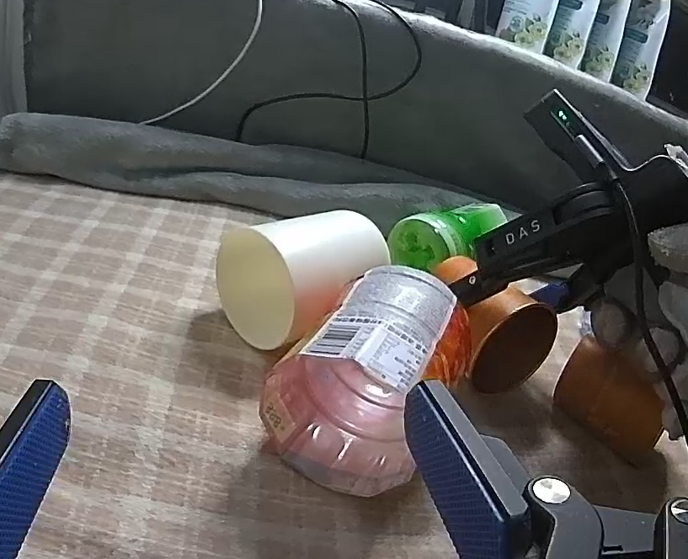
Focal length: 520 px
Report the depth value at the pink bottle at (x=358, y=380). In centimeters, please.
I'd say 20.5 centimetres.

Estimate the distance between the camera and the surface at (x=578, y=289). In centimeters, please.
Around 31.8 centimetres.

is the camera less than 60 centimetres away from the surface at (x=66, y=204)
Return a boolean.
true

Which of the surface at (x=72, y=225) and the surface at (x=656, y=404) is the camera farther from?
Farther: the surface at (x=72, y=225)

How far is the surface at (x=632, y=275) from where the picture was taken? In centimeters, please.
I'd estimate 25.1 centimetres.

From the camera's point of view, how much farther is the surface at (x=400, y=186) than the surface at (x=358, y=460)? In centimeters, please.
It's 26.0 centimetres deeper.

